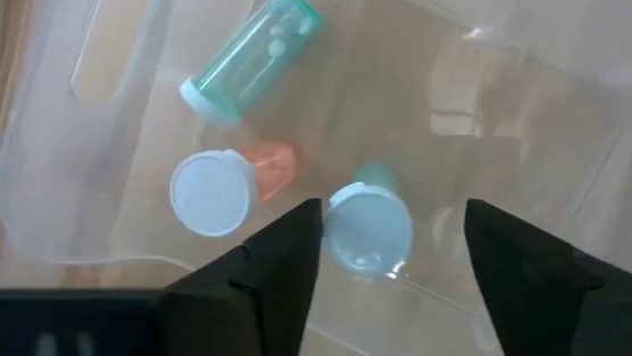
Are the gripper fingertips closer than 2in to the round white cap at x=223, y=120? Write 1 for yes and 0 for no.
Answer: 0
